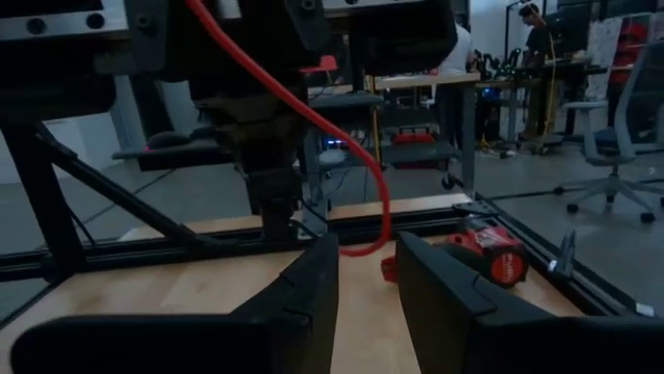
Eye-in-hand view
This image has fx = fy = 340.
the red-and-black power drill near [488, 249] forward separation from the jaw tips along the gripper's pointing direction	10 inches
